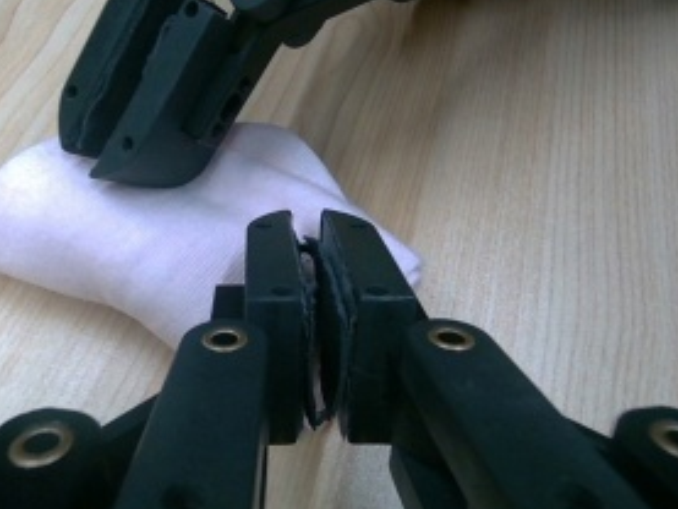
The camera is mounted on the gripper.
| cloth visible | yes |
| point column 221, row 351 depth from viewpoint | 6.5 centimeters |
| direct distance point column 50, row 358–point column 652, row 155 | 16.5 centimeters |
